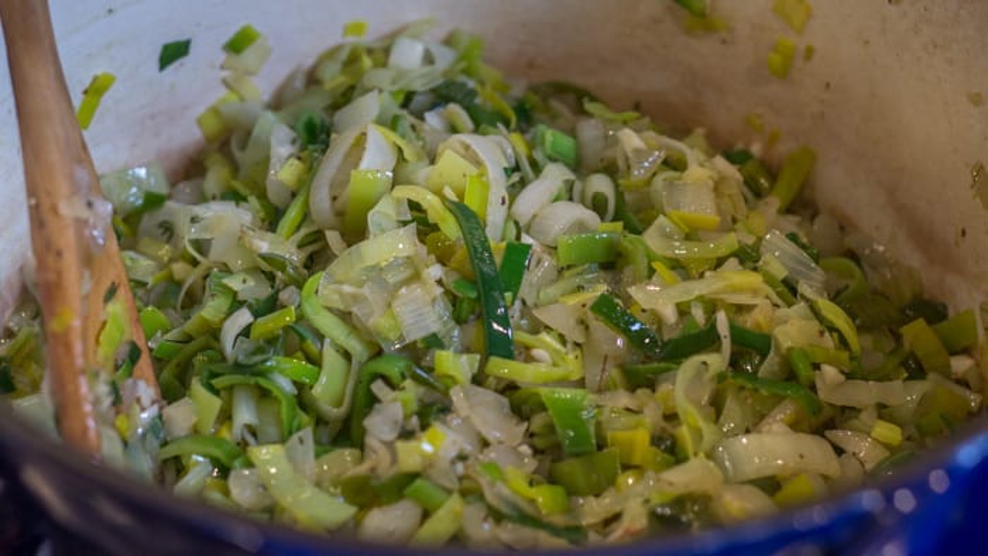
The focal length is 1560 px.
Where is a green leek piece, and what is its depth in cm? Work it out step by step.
Position in the image: (486, 282)
Edges: (462, 203), (507, 359)
Apparent size = √((507 − 462)² + (359 − 203)²) = 162 px
Actual size ≈ 3.9 cm
Distance from the camera = focal length × actual size / apparent size = 1560 × 3.9 / 162 = 37.6 cm
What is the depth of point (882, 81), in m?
0.409
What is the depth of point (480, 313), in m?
0.380
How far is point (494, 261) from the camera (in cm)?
38.0
